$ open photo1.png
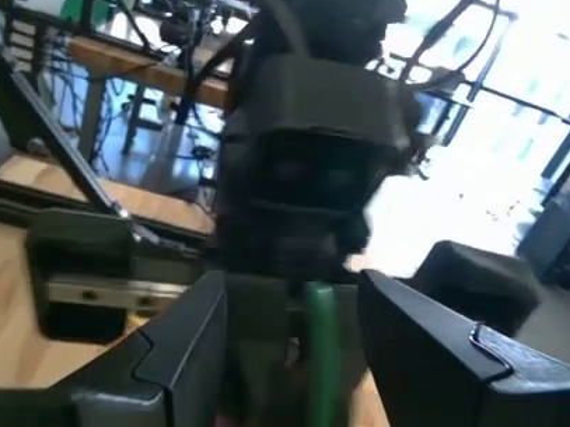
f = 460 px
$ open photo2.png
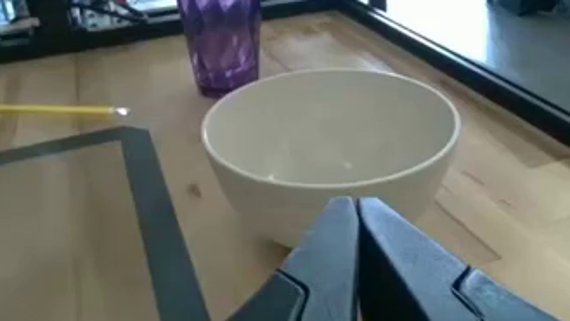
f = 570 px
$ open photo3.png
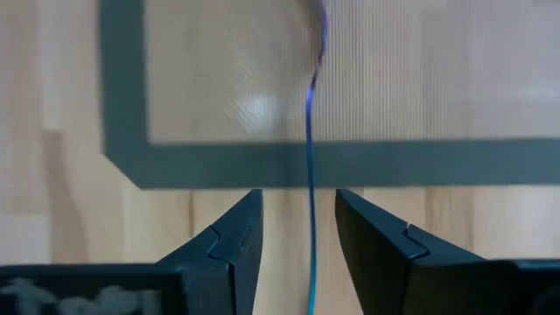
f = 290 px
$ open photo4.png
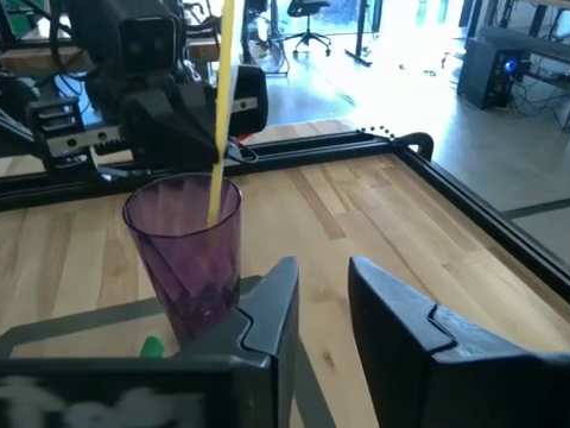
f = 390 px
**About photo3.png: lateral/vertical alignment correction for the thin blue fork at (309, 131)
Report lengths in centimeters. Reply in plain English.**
Move the gripper 0.6 centimetres right and 1.4 centimetres up.

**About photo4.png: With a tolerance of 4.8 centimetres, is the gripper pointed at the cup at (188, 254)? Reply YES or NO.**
NO

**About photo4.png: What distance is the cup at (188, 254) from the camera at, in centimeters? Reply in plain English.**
Looks like 27.8 centimetres.

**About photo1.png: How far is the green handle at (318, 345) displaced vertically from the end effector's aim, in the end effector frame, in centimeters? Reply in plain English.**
Estimate: 2.6 centimetres down.

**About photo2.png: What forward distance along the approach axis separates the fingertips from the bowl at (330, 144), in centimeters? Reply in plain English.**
The bowl at (330, 144) is 27.1 centimetres ahead.

